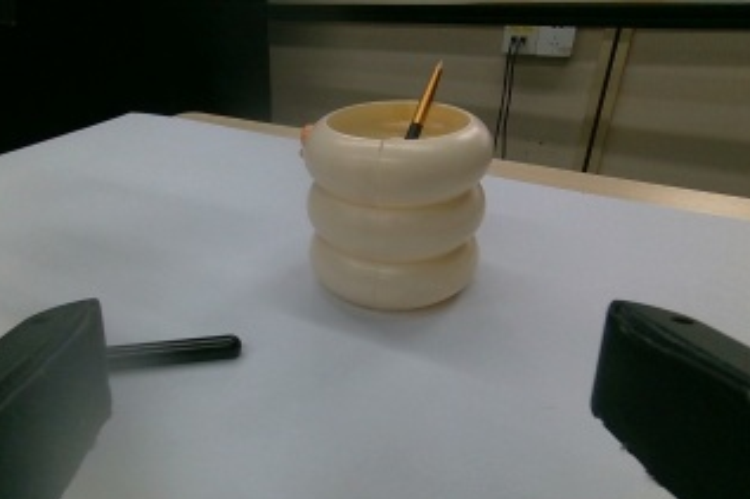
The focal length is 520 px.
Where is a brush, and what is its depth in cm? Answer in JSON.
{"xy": [159, 351], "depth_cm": 26.6}
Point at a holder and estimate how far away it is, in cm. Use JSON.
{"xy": [396, 202], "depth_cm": 25.5}
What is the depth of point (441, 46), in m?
1.46
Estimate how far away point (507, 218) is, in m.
0.39
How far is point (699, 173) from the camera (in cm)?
129.2
